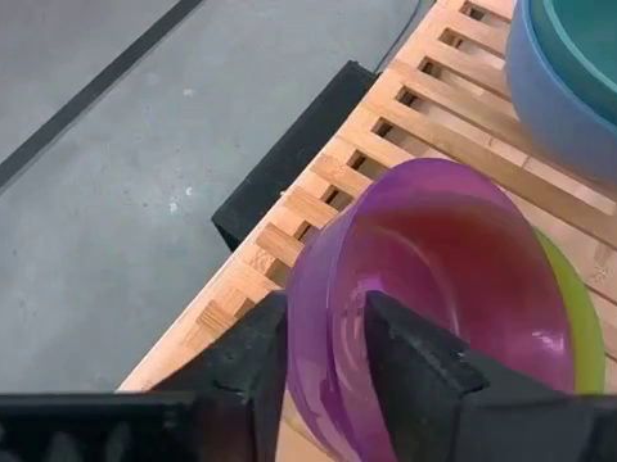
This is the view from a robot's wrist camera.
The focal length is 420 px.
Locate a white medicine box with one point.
Can't see any white medicine box.
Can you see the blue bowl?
Yes.
